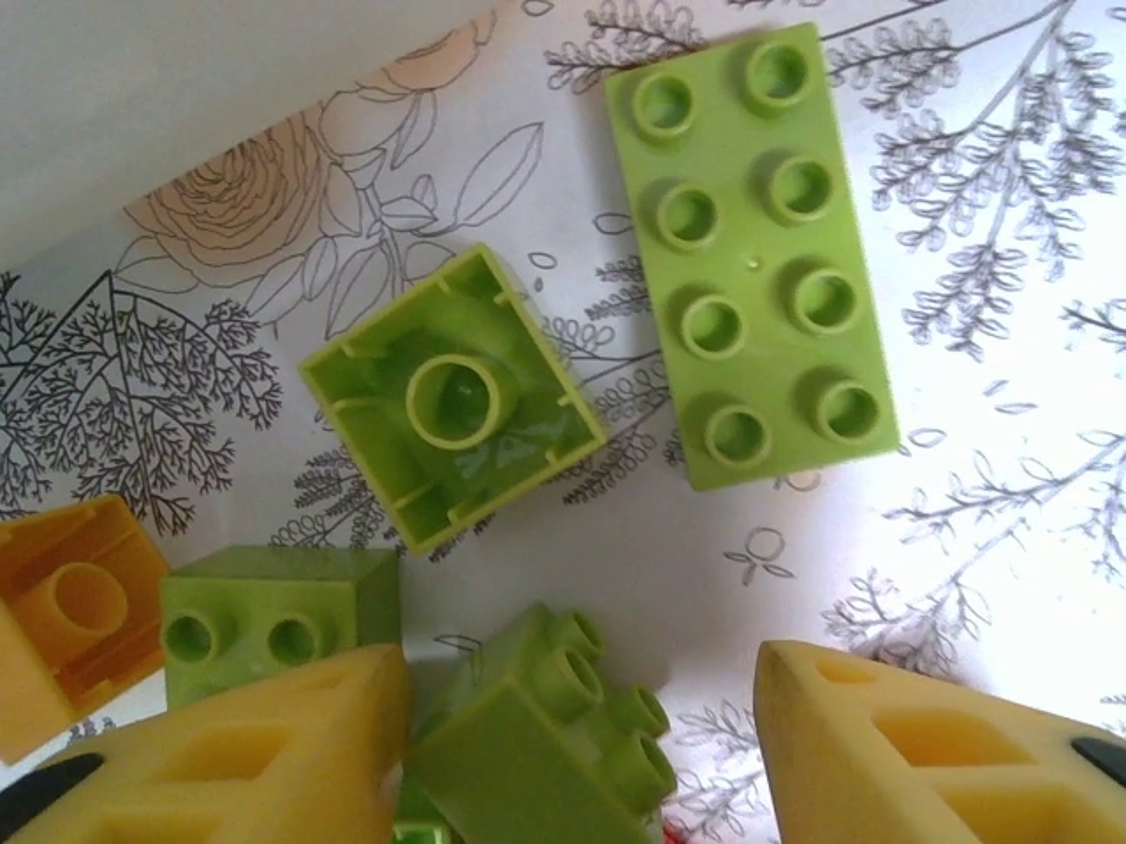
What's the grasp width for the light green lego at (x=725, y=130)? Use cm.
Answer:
Approx. 3.0 cm.
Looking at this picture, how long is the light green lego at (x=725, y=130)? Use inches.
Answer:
Approx. 2.4 in.
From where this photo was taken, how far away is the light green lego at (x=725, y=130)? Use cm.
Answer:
Approx. 9.8 cm.
